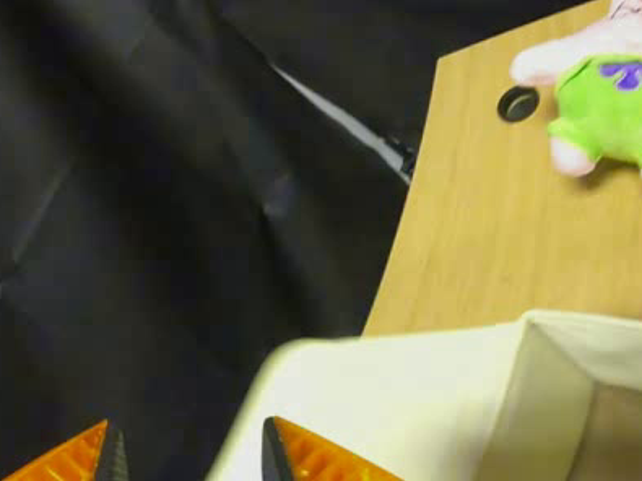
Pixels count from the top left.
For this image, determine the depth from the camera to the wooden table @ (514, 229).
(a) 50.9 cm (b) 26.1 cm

a

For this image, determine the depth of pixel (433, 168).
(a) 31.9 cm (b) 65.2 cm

b

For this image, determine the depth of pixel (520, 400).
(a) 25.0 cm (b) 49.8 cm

a

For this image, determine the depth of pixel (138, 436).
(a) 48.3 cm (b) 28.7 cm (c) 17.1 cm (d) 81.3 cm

d

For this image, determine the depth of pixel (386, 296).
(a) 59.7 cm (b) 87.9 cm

a

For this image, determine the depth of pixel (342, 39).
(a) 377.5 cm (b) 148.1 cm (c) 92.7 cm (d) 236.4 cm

c

